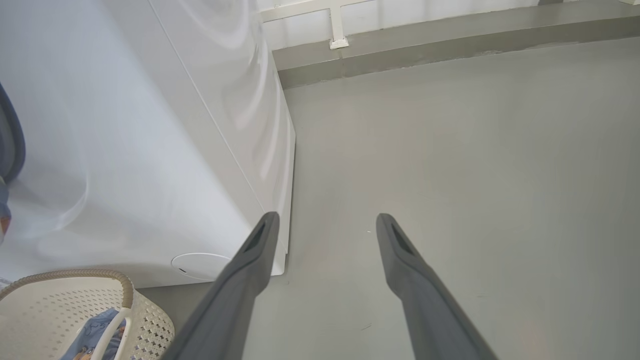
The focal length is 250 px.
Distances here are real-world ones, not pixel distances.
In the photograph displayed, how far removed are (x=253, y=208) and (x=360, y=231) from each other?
219mm

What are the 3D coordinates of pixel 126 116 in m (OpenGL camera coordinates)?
(-0.149, 0.049, -0.183)

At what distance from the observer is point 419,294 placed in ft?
0.220

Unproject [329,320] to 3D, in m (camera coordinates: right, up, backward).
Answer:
(0.015, -0.212, -0.366)

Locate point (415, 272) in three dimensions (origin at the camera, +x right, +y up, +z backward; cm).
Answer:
(2.8, -2.7, -7.1)

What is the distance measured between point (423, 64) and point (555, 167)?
0.526 metres

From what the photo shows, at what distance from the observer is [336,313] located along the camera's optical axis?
371 mm

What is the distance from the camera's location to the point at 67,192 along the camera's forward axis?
263 millimetres

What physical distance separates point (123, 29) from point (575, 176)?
0.672 m

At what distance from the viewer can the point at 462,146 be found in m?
0.540

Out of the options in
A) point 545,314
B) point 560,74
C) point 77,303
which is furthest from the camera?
point 560,74

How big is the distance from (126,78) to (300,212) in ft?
1.261

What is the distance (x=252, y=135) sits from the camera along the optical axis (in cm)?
34.3

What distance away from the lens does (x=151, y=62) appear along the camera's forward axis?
0.167 m

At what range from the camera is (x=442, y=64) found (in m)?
0.801

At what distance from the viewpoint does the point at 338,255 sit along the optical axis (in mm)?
433

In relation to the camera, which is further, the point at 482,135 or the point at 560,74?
the point at 560,74

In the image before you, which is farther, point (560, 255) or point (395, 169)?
point (395, 169)

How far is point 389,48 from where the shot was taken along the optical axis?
31.22 inches

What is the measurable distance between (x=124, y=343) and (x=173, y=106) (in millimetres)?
300

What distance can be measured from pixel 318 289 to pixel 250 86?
0.336m

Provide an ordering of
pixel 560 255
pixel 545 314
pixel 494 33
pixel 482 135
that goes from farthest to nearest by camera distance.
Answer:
pixel 494 33
pixel 482 135
pixel 560 255
pixel 545 314
